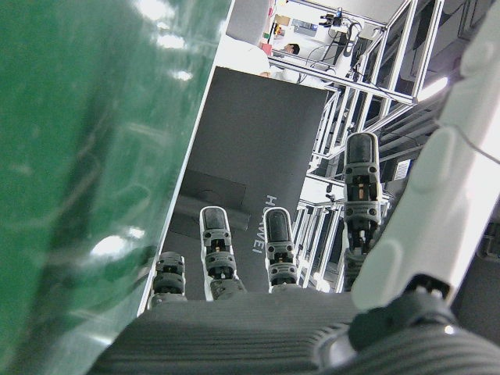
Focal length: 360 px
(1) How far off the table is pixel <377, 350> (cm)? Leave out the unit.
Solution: 7.0
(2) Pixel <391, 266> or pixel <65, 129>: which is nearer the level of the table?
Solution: pixel <65, 129>
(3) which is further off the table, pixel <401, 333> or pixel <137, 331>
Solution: pixel <401, 333>
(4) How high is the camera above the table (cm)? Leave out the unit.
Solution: 3.9
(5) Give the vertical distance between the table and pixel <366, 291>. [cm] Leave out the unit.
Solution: 7.1
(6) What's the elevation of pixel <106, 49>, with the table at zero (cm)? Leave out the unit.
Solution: 0.0
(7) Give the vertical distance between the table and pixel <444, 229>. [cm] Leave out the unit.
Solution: 7.9
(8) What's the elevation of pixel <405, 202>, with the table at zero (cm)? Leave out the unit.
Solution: 7.3
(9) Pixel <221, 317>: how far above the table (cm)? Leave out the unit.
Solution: 4.4
